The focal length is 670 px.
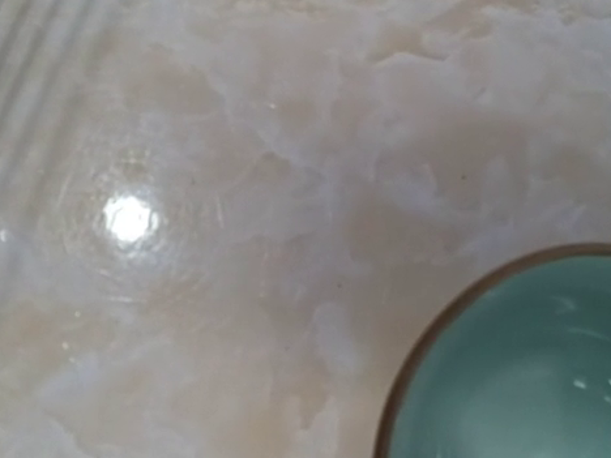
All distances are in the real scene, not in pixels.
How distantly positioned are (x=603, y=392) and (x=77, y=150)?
0.629 ft

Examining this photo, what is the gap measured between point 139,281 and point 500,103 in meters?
0.14

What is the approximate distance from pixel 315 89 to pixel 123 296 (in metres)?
0.10

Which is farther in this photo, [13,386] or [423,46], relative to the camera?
[423,46]

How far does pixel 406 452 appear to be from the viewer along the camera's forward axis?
16.4 cm

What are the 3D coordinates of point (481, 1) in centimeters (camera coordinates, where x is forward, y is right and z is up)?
(24.2, 6.7, 8.7)

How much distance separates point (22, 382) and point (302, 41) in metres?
0.15

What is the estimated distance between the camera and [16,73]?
0.22 metres

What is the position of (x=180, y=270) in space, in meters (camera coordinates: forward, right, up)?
(0.217, -0.041, -0.014)

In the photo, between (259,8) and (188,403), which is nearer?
(188,403)

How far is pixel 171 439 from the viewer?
208mm

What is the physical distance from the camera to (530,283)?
0.17 meters

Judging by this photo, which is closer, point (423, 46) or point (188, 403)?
point (188, 403)

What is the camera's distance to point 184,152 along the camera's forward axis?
0.22 meters

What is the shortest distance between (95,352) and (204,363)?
36mm

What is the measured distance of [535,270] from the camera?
163 mm

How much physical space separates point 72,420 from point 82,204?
72 millimetres

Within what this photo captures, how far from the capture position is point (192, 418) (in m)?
0.21

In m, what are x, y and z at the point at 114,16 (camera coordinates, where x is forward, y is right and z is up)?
(0.230, -0.069, 0.077)

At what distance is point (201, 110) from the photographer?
0.743 feet

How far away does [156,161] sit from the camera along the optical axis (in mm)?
222
